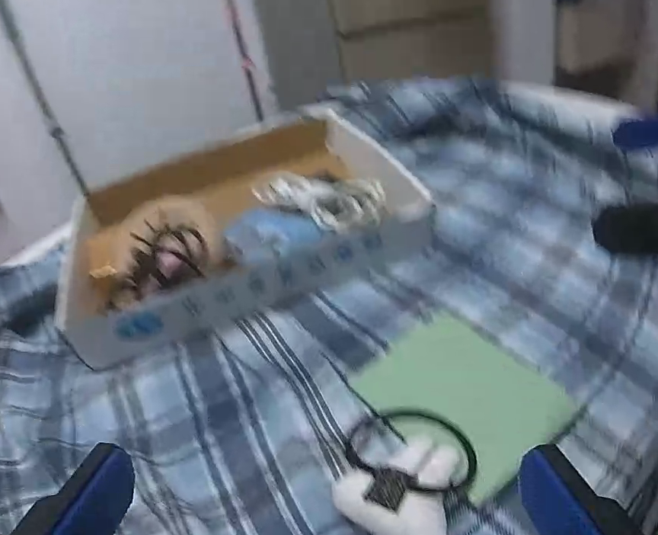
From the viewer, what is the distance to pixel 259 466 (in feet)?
0.652

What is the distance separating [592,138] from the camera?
0.348m

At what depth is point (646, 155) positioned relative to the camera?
324 mm

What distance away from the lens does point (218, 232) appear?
308 mm

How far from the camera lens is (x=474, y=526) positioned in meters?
0.163

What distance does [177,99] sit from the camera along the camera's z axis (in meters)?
1.352

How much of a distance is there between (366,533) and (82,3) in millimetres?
1427

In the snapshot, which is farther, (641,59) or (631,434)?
(641,59)

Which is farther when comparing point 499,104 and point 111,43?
point 111,43

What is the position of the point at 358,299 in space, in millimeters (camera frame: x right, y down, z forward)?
(18, 19, 285)

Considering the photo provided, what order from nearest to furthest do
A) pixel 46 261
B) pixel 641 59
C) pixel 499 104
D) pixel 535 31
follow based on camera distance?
pixel 46 261 < pixel 499 104 < pixel 535 31 < pixel 641 59

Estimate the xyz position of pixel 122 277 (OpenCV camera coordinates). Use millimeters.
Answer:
(-128, 4, 272)

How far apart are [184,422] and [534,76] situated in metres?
1.756

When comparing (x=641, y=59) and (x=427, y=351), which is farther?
(x=641, y=59)

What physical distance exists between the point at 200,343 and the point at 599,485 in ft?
0.751

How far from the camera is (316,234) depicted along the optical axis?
0.952ft

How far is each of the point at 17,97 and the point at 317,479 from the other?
1.377 m

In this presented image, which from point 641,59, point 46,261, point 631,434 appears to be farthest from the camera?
point 641,59

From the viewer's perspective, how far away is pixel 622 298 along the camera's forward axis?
24.8cm

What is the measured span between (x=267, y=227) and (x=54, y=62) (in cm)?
122.1

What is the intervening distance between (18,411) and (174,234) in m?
0.158

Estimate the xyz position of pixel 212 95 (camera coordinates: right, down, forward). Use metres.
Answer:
(-0.373, -0.560, 1.411)

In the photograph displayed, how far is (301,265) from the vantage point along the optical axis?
0.274 meters
